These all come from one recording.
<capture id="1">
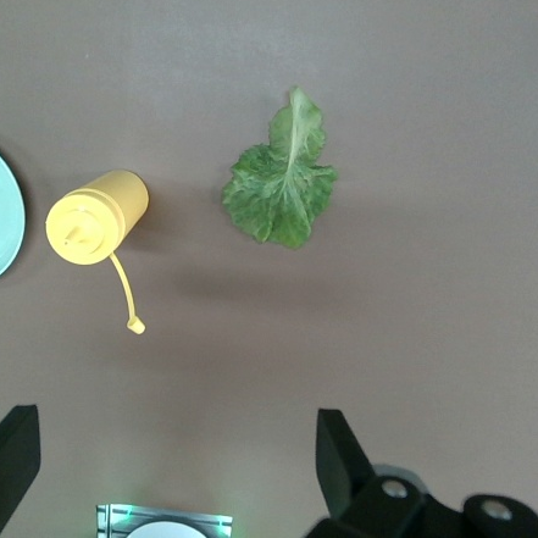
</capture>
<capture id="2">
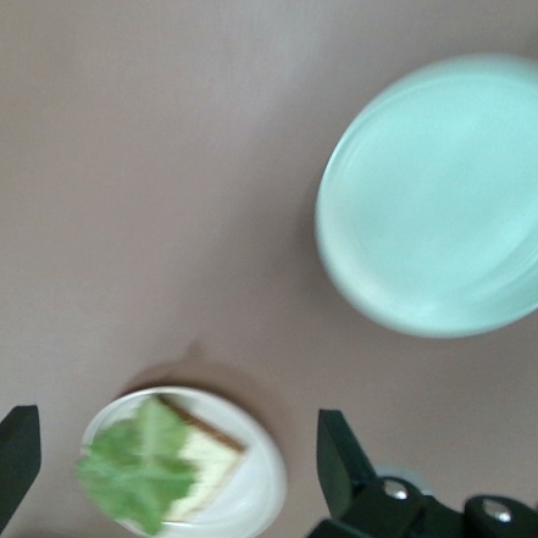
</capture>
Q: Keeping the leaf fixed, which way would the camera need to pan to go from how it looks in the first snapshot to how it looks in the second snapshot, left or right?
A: right
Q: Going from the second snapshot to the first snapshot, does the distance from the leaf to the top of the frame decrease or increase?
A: decrease
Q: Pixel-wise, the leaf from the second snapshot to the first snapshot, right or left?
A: right
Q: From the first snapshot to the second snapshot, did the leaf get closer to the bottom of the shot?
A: yes
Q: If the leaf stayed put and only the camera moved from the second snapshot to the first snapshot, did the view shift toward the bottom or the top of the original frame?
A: the bottom
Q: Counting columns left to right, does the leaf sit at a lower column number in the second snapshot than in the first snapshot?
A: yes
